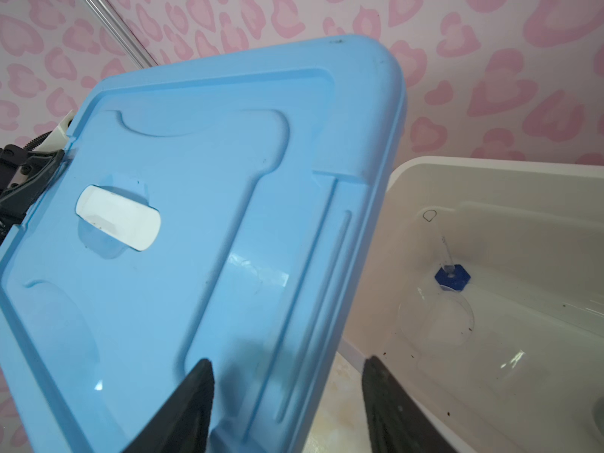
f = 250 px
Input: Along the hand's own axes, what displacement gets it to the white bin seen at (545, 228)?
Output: Move the gripper 26.3 cm to the right, 2.8 cm down and 16.1 cm forward.
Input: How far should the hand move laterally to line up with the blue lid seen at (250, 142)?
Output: Maybe 1.5 cm to the left.
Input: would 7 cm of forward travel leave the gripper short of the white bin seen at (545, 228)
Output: Yes
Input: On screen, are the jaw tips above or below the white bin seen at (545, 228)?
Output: In the 2D image, the jaw tips are below the white bin seen at (545, 228).
